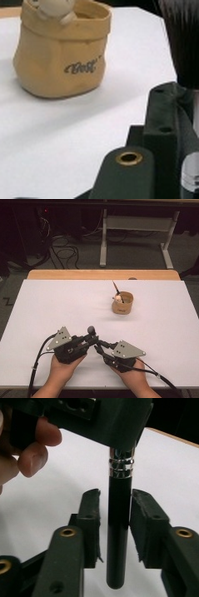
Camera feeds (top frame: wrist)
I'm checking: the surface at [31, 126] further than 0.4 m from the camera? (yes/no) no
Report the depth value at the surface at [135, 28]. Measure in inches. Somewhere near 20.4 in.
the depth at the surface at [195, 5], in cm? The surface at [195, 5] sits about 7.6 cm away.
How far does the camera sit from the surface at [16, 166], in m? Roughly 0.230 m from the viewpoint.
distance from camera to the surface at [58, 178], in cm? The depth is 22.4 cm.
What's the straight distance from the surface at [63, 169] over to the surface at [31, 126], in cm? 5.3 cm
